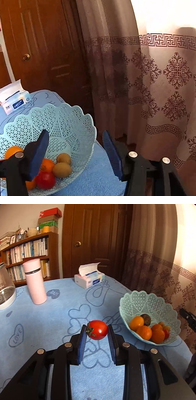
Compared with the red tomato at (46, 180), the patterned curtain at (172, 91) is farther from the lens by 311 mm.
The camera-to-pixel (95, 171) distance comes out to 166 mm.
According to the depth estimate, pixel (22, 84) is 1031 mm from the camera.
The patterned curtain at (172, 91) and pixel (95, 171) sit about 437 mm from each other.
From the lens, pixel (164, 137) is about 515 mm away.
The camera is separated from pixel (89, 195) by 125 mm.
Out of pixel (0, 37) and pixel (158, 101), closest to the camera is pixel (158, 101).
